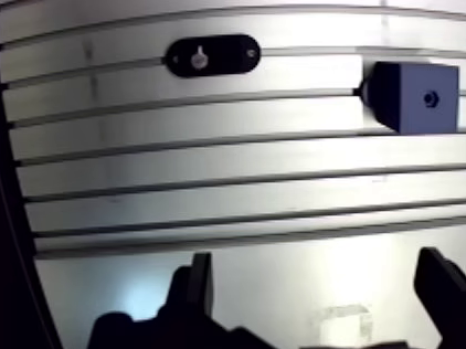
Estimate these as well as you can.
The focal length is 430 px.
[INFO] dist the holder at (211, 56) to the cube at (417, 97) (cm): 22.6
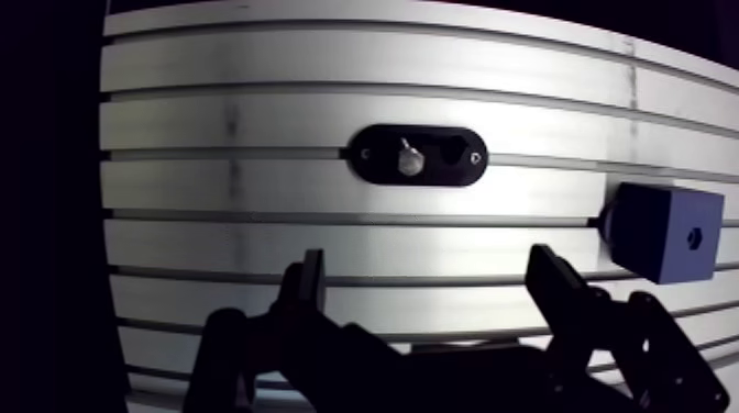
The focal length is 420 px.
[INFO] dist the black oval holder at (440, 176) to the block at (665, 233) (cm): 18.8
